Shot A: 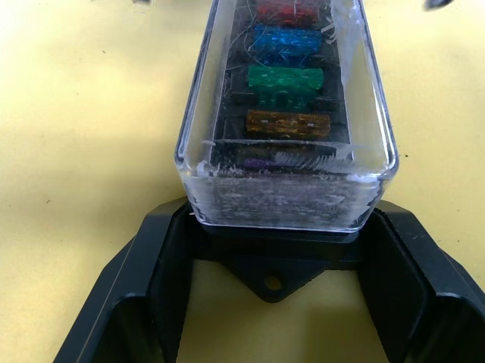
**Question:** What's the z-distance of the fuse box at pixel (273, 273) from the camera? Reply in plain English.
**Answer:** The depth of the fuse box at pixel (273, 273) is 7.6 centimeters.

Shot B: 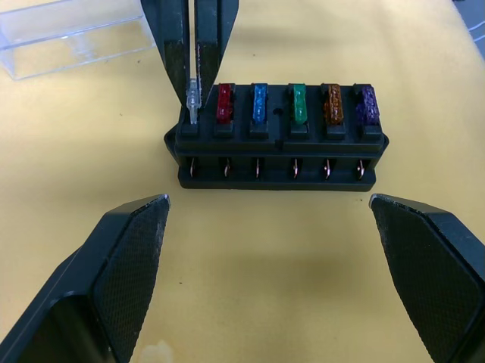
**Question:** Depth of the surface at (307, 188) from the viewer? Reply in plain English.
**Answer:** The surface at (307, 188) has a depth from the camera of 14.9 centimeters.

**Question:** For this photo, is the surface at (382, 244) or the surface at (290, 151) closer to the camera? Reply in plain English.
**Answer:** Of the surface at (382, 244) and the surface at (290, 151), the camera is closer to the surface at (382, 244).

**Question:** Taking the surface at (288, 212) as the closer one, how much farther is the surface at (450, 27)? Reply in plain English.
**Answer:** The front-to-back separation from the surface at (288, 212) back to the surface at (450, 27) is 5.8 centimeters.

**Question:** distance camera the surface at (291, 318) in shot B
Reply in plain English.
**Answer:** The distance from the camera to the surface at (291, 318) in shot B comes out to 11.8 centimeters.

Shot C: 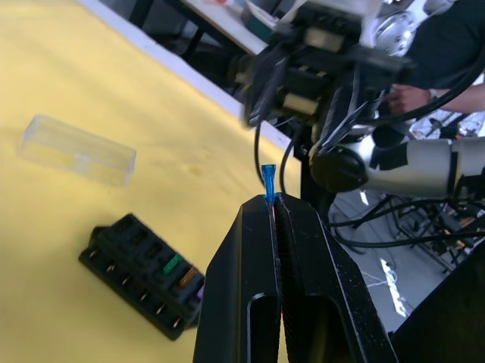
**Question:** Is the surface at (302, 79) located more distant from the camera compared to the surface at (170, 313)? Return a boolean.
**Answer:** False

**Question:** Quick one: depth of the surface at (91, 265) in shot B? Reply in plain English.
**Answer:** In camera coordinates, the surface at (91, 265) in shot B has a depth of 6.0 centimeters.

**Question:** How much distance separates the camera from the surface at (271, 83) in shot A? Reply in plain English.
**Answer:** The z-distance from the camera to the surface at (271, 83) in shot A is 7.8 centimeters.

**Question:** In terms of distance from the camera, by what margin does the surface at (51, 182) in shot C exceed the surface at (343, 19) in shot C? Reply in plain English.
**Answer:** From the viewpoint, the surface at (51, 182) in shot C is farther than the surface at (343, 19) in shot C by approximately 8.6 centimeters.

